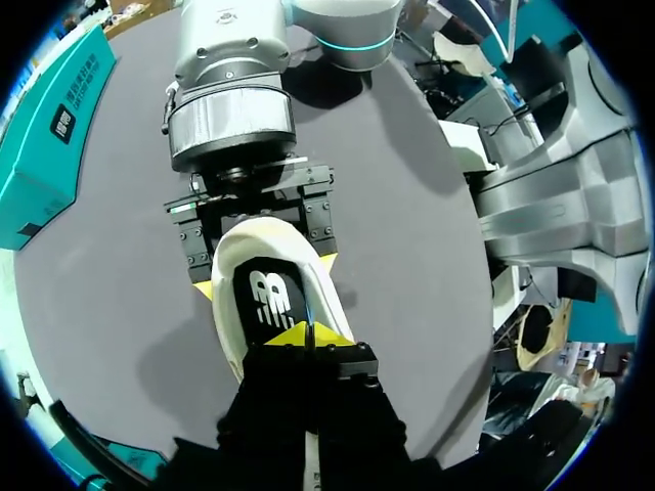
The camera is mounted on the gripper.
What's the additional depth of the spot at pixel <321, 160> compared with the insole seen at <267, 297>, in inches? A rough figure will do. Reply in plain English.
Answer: Around 3 inches deeper.
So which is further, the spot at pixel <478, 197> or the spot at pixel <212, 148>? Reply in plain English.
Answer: The farther one is the spot at pixel <478, 197>.
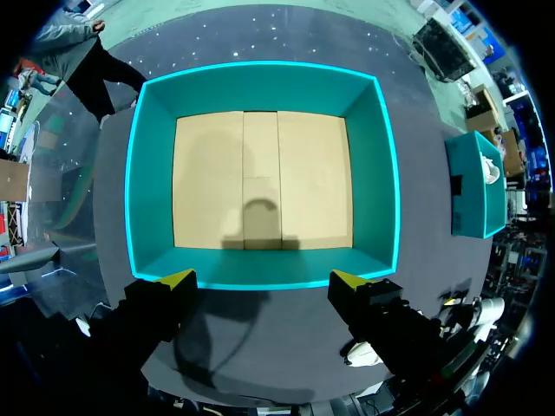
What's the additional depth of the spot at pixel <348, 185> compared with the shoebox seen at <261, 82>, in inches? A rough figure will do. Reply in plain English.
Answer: Around 4 inches deeper.
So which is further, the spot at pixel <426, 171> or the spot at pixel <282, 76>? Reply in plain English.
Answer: The farther one is the spot at pixel <426, 171>.
